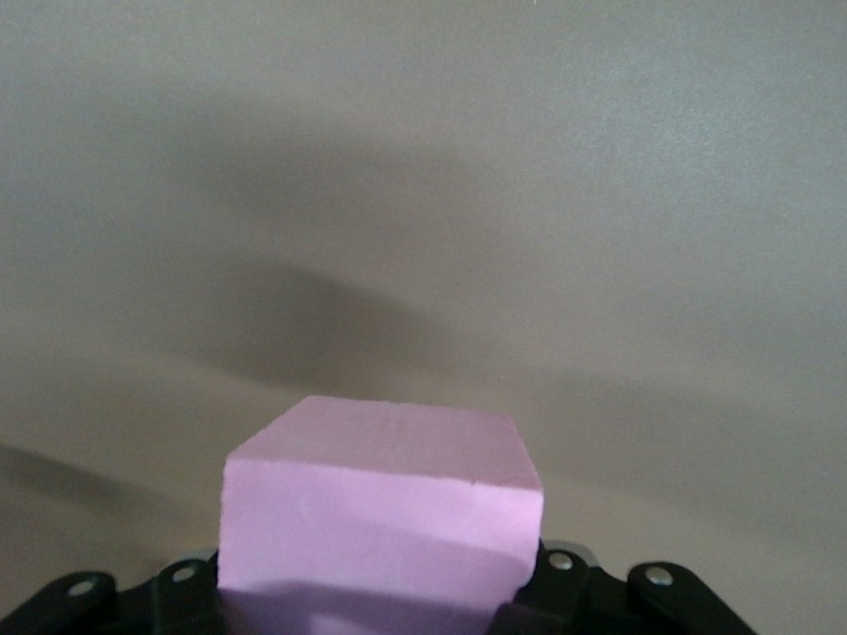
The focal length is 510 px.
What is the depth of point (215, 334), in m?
0.298
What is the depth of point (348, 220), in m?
0.268
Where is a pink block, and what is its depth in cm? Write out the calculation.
Pixel: (377, 519)
Edge pixels: (221, 515), (540, 515)
Span in pixels = 540 - 221 = 319 px
True span ≈ 6.5 cm
Depth = focal length · true span / span in pixels = 510 · 6.5 / 319 = 10.4 cm
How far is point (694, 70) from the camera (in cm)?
23.1
